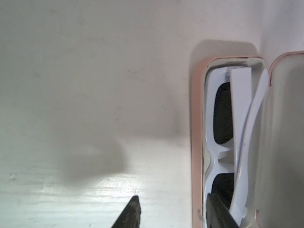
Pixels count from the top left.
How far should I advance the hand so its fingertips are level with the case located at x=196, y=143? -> 4.0 centimetres
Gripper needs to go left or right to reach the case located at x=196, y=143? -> right
